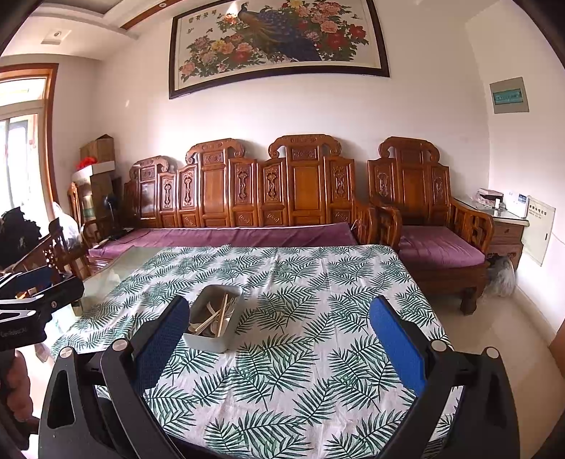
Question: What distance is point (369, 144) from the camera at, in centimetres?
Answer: 146 cm

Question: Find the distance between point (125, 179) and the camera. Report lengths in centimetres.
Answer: 183 cm

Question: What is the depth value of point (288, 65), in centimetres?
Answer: 134 cm

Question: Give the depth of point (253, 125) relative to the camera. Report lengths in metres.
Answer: 1.55 m

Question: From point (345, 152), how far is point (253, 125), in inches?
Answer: 28 in

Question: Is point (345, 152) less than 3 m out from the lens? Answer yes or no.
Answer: Yes

